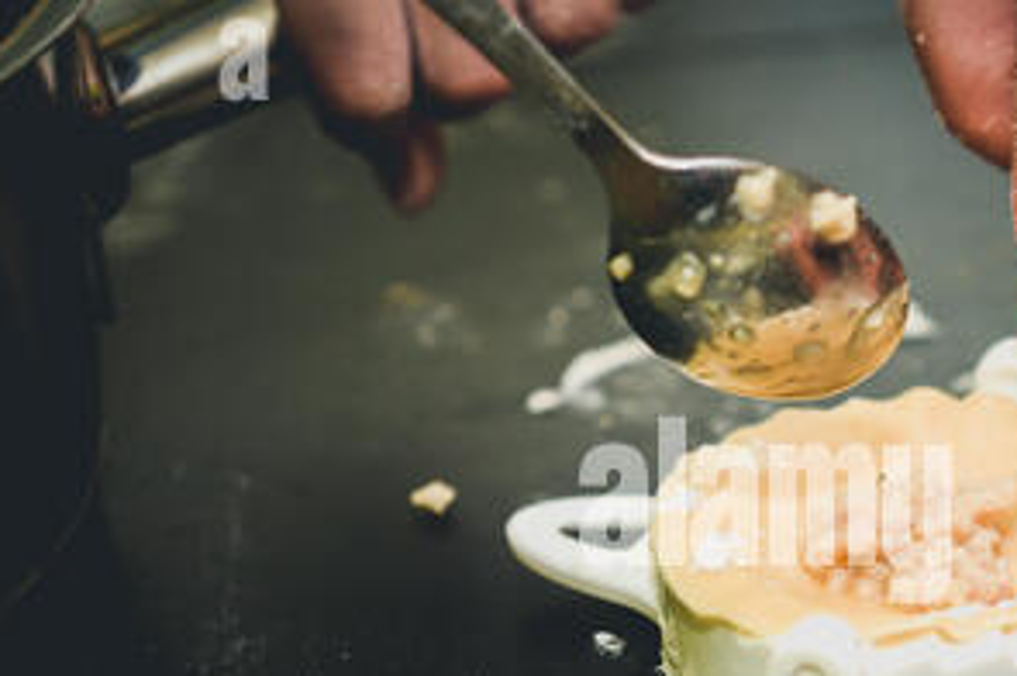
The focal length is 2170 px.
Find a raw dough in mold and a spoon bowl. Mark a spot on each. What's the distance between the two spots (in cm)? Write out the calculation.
Raw dough in mold: pixel (942, 657), depth ≈ 32.6 cm
Spoon bowl: pixel (760, 281), depth ≈ 34.4 cm
Offset across the image ≈ 6.5 cm
Depth offset = 34.4 - 32.6 = 1.8 cm
Distance = √(offset across the image² + depth offset²) = √(6.5² + 1.8²) = 6.7 cm
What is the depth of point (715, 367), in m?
0.353
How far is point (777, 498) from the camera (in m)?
0.359
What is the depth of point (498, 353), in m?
0.478
